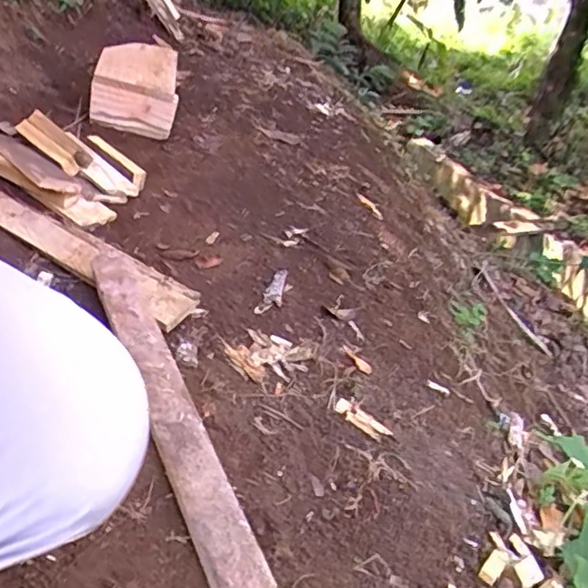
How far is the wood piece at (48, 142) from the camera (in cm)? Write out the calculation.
Edges: (25, 118), (85, 168)
Physical size ≈ 16.8 cm
Apparent size = √((85 − 25)² + (168 − 118)²) = 78 px
Focal length ≈ 600 px
Distance from the camera = focal length × physical size ÷ apparent size = 600 × 16.8 ÷ 78 = 129.2 cm
